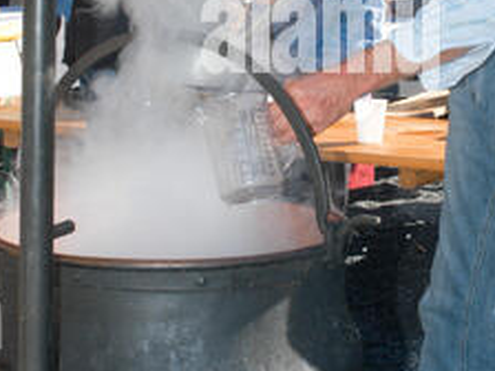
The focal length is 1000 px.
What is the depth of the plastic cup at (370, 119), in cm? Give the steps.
Opposite edges: (369, 95), (369, 144)
True size ≈ 18.3 cm
Size in pixels = 144 − 95 = 49 px
Depth = focal length × true size / size in pixels = 1000 × 18.3 / 49 = 373.5 cm
